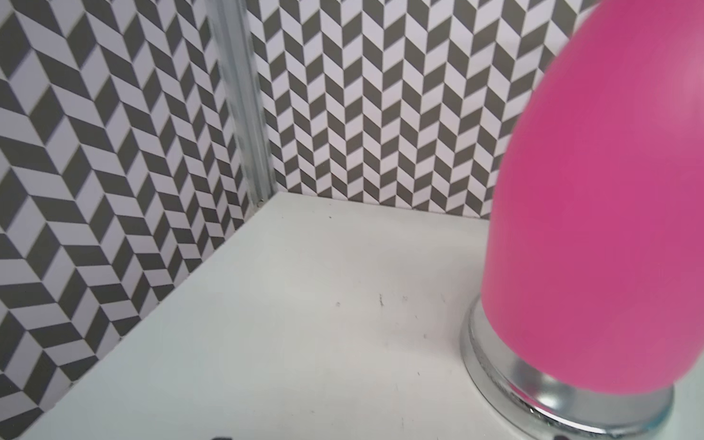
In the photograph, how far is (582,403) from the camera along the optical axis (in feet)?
0.625

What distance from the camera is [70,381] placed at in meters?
0.278

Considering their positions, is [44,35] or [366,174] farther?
[366,174]

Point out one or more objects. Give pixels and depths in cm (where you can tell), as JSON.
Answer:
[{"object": "pink wine glass", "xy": [629, 205]}, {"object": "chrome stand", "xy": [532, 403], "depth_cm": 19.6}]

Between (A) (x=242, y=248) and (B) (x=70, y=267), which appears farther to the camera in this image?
(A) (x=242, y=248)

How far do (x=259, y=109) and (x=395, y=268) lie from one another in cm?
29.0

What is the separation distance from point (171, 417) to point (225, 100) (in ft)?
1.204

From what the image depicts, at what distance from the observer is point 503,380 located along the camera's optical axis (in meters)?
0.209

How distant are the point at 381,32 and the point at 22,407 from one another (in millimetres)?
468

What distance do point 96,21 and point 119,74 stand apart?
3.7 cm

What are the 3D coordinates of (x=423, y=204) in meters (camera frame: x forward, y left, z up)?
(0.475, -0.109, 0.019)

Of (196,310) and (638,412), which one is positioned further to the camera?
(196,310)

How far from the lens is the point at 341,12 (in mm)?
398

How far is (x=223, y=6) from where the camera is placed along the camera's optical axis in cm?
40.9

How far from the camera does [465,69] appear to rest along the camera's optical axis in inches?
15.18

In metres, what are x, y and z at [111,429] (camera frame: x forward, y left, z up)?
(0.212, 0.164, -0.135)

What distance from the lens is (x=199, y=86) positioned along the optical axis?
408mm

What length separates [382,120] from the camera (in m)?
0.439
